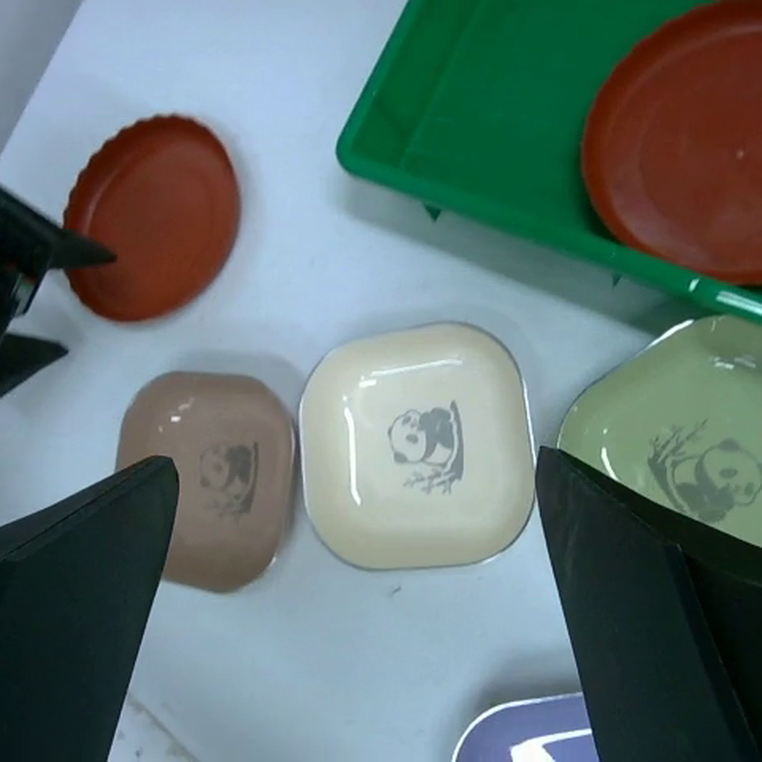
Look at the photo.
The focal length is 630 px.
- If one arm comes in from the left edge of the photo and another from the right, which arm is nearer to the olive green panda plate at (729, 421), right or left?
- Right
- Suppose two grippers wait at opposite side edges of the image. Which one, right or left, has the longer reach to the olive green panda plate at (729, 421)?
- Left
